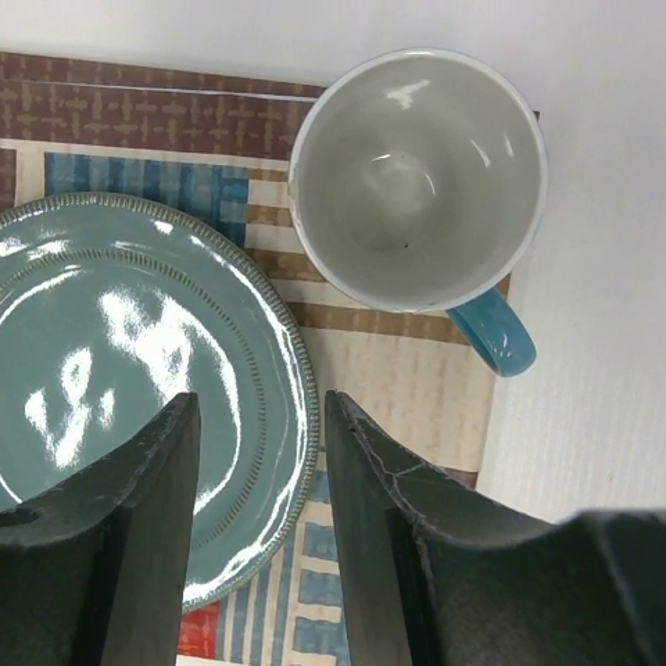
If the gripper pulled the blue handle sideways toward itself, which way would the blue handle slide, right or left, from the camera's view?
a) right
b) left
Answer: b
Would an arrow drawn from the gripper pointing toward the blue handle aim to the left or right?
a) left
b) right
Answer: b
